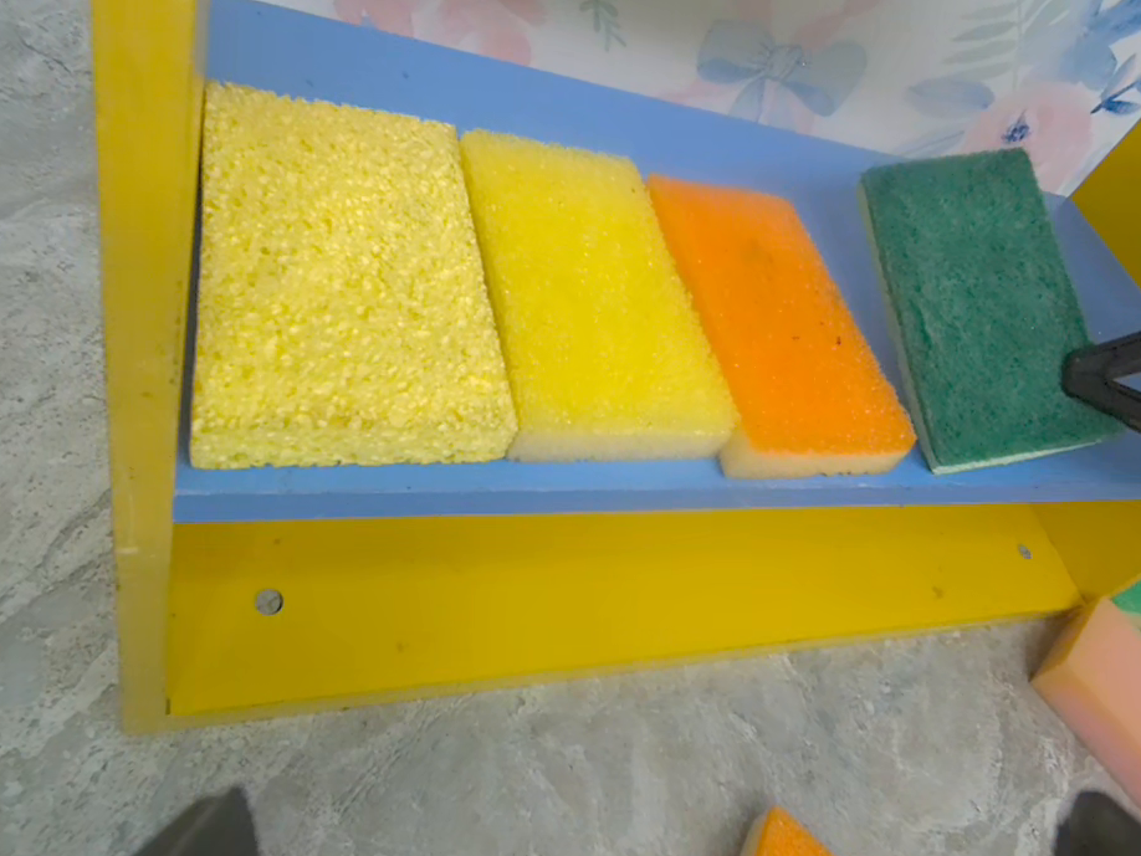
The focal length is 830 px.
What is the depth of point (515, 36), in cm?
59.8
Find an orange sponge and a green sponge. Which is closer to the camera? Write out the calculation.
Orange sponge: pixel (825, 420), depth ~ 26.9 cm
Green sponge: pixel (983, 306), depth ~ 31.6 cm
Comparison: 26.9 < 31.6
Closer to the camera: orange sponge
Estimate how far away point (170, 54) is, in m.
0.116
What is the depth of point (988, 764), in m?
0.418
